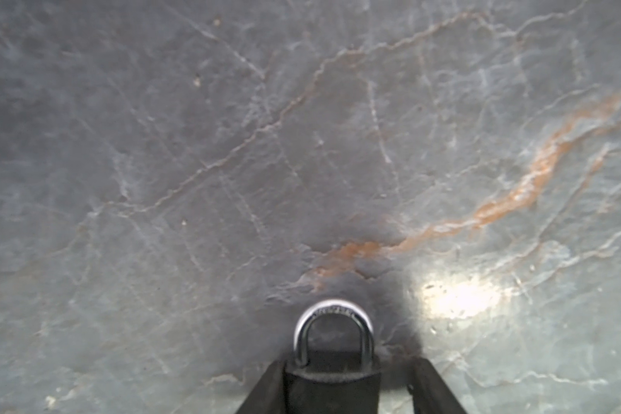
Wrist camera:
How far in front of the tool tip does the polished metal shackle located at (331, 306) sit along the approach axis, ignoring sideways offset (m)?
0.008
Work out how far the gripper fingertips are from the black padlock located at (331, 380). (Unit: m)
0.013
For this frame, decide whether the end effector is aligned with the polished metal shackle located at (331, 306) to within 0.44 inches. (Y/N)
N
